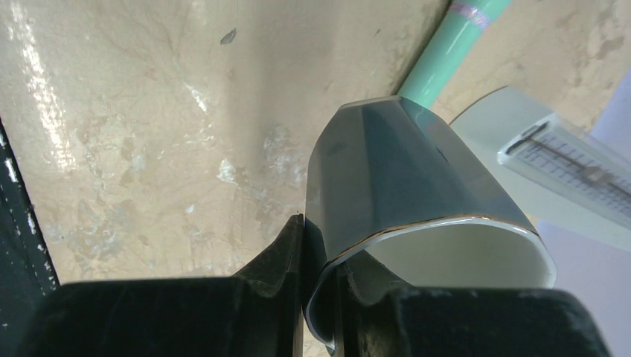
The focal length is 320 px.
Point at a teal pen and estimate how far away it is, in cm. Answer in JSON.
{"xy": [472, 14], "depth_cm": 26.2}
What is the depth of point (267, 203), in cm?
32.2
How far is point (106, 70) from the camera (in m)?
0.212
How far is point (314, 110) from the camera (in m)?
0.290
